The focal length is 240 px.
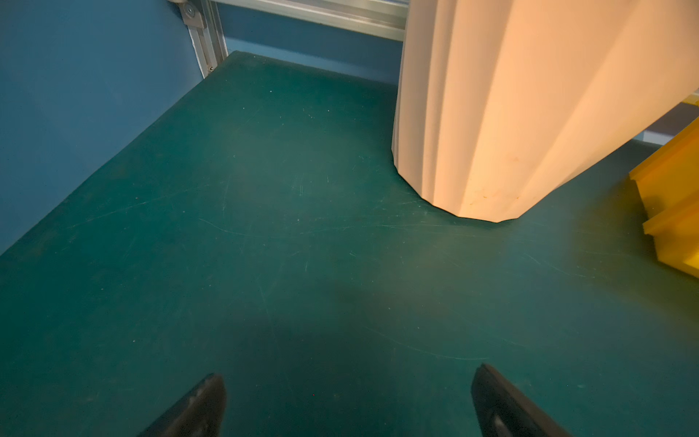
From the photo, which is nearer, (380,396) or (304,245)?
(380,396)

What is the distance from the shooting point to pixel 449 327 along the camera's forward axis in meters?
0.17

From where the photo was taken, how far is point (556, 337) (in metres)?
0.17

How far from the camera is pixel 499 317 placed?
17.8 cm

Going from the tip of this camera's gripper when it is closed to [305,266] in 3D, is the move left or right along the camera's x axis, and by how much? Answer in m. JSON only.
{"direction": "left", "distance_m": 0.027}

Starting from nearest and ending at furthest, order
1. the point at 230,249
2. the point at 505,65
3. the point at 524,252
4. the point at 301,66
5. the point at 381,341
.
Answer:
the point at 505,65 < the point at 381,341 < the point at 230,249 < the point at 524,252 < the point at 301,66

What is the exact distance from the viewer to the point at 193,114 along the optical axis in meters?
0.27

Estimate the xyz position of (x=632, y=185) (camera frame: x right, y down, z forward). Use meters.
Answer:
(0.345, -0.063, 0.291)

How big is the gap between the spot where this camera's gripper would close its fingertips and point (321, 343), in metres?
0.06

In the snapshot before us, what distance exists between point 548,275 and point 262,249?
236 mm

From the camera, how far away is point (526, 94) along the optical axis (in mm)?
128

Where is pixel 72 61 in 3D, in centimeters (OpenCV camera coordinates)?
(-23.9, -14.9, 21.6)

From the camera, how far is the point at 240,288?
0.550ft

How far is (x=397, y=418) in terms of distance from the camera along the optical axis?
138 mm

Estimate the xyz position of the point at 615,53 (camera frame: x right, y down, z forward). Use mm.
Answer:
(117, -76, 106)

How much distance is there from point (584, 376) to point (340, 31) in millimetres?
406

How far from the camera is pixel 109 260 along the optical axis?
168 mm

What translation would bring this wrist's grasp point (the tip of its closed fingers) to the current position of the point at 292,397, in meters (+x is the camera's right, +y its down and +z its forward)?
(-0.028, 0.031, 0.043)

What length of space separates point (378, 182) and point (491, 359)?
16.3 cm

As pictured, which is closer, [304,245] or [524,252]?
[304,245]

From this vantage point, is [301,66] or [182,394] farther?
[301,66]

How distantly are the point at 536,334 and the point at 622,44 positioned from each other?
158 millimetres

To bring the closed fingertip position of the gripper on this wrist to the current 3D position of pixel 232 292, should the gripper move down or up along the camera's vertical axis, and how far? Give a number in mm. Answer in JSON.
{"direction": "up", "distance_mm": 18}

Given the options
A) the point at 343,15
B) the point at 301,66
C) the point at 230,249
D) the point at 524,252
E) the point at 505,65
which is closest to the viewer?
the point at 505,65

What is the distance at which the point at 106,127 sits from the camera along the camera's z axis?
0.827 ft

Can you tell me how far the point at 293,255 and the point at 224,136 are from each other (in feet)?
0.51

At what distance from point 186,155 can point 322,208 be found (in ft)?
0.46
